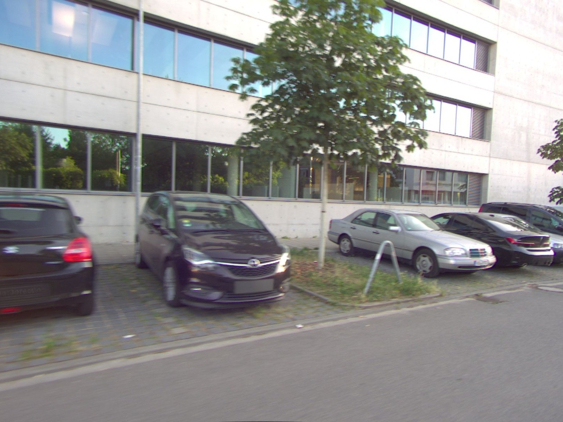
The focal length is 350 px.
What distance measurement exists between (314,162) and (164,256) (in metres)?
3.43

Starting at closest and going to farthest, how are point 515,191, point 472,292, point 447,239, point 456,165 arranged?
point 472,292 < point 447,239 < point 456,165 < point 515,191

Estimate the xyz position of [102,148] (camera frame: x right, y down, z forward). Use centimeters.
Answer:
(-2494, -839, 4709)

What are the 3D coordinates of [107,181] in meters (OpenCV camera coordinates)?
(-13.93, -2.27, 27.09)

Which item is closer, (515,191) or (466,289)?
(466,289)

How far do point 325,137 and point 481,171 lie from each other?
52.9ft

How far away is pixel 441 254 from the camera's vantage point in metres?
7.66

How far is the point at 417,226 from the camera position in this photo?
886 centimetres

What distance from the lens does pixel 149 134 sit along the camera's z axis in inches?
423

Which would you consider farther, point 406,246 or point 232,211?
point 406,246

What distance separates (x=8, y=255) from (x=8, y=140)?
21597 mm

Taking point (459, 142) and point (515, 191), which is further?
point (515, 191)

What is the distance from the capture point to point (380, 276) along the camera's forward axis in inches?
274

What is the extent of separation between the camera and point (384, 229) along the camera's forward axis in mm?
9081

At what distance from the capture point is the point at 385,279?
6603 mm

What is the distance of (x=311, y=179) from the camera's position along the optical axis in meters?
43.2

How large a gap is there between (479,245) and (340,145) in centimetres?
376

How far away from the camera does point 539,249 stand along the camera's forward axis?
29.8ft

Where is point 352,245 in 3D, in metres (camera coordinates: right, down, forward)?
(2.06, 0.97, 10.21)

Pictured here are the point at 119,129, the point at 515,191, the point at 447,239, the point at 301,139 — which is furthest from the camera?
the point at 515,191

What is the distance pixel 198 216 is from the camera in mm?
7754

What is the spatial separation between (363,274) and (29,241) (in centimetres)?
494

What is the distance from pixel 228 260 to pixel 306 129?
3.11m
